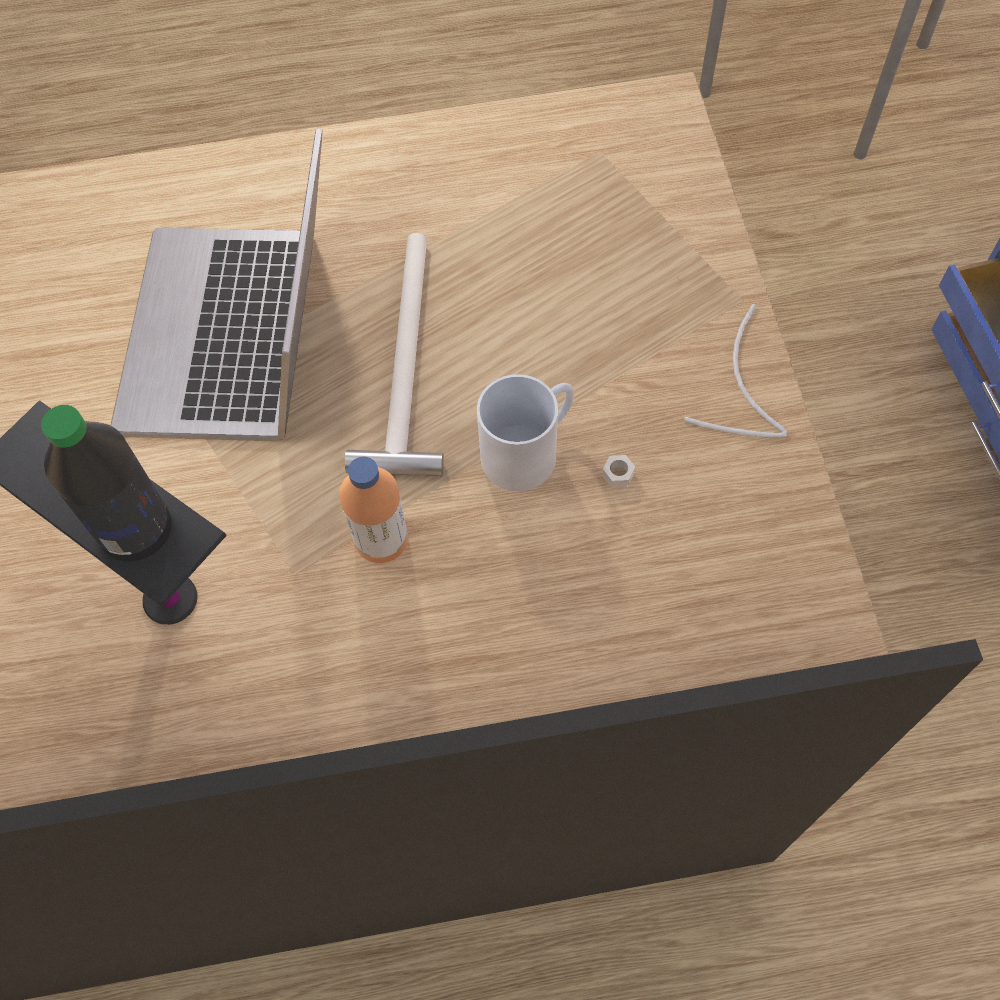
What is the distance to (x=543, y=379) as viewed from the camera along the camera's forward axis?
1.431 metres

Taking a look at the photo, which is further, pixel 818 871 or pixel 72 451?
pixel 818 871

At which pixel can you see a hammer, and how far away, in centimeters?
[405, 378], 140.7 centimeters

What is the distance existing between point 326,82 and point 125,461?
6.776 feet

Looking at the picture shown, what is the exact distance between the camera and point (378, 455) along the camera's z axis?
1.360 meters

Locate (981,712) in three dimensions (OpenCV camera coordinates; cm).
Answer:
(84.0, 37.1, 209.3)

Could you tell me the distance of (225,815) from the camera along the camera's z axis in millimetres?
1097

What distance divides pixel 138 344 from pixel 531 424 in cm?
48.9

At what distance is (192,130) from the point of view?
2.734m

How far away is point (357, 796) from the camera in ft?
3.669

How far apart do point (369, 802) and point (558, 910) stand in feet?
3.041

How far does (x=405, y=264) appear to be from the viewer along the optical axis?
1487mm

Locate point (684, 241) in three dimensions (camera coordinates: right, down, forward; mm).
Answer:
(234, -327, 1518)

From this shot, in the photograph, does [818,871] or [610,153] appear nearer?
[610,153]

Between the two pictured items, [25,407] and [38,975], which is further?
[38,975]

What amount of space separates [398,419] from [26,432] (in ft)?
1.371

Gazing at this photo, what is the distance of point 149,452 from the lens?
4.591 ft

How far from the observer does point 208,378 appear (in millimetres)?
1428

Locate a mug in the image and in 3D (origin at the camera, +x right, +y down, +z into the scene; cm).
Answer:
(520, 421), at (2.4, -9.1, 139.1)
